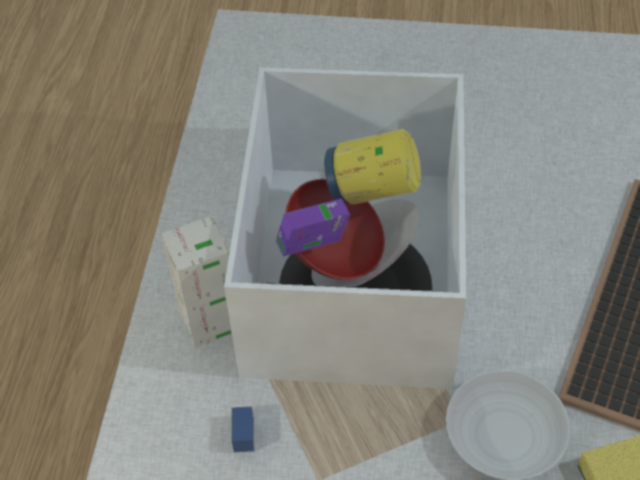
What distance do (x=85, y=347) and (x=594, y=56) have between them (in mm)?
1289

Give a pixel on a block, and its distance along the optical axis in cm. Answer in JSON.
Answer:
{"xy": [242, 429], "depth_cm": 139.4}

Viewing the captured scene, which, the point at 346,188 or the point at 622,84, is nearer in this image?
the point at 346,188

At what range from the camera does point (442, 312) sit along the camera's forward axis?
1.317 meters

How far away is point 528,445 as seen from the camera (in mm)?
1401

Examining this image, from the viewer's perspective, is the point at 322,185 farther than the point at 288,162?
No

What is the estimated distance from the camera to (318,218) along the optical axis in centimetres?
139.3

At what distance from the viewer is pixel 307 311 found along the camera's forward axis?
1.338 metres

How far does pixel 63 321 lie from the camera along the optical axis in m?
2.449

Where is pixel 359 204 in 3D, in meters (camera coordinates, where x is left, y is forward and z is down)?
(-0.058, 1.548, -0.052)

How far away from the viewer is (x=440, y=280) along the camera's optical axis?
1.574 meters

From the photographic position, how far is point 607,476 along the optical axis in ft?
4.381

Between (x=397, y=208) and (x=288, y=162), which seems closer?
(x=397, y=208)

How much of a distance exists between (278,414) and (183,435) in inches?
5.20

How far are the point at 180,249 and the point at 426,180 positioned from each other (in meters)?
0.485

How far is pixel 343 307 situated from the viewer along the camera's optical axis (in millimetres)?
1325

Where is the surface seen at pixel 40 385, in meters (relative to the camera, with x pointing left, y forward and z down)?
(0.624, 2.344, 0.325)

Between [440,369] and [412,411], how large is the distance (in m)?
0.072
